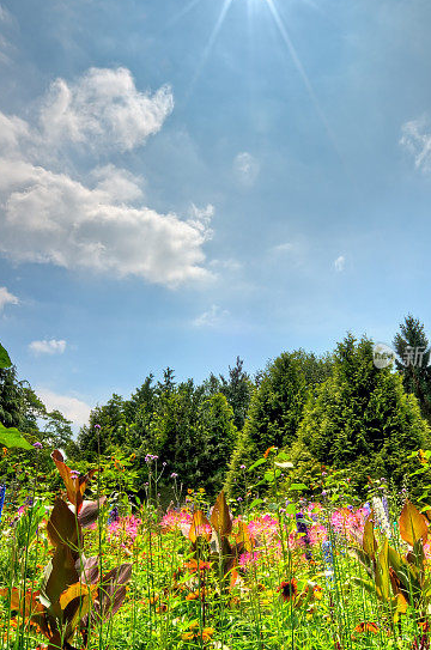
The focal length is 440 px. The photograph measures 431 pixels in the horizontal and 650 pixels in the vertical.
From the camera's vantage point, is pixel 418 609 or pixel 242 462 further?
pixel 242 462

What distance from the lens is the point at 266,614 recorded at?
2700 millimetres

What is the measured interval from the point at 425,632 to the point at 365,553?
562mm

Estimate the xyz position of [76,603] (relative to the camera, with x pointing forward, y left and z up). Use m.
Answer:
(1.91, 0.61, -1.24)

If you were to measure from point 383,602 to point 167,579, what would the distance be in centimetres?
153

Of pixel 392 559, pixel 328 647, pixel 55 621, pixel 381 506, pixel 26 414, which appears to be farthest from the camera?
pixel 26 414

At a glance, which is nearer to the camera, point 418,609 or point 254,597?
point 254,597

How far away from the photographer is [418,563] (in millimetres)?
2779

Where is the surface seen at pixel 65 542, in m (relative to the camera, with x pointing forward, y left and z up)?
(1.93, 0.66, -0.97)

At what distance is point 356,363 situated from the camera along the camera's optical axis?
8931 mm

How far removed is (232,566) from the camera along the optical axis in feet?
10.1

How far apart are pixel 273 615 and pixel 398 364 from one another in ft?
108

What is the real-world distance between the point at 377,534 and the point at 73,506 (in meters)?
3.33

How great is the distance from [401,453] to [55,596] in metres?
7.17

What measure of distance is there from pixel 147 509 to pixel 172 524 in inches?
94.8

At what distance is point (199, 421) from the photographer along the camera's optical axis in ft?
41.3

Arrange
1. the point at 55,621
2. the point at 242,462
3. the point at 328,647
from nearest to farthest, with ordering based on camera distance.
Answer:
the point at 55,621
the point at 328,647
the point at 242,462

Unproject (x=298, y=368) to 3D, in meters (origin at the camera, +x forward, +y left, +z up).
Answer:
(11.36, -2.19, -1.17)

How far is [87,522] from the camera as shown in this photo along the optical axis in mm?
2068

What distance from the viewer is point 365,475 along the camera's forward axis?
766 centimetres

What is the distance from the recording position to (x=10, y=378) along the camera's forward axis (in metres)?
22.7

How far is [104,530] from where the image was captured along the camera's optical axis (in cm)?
336
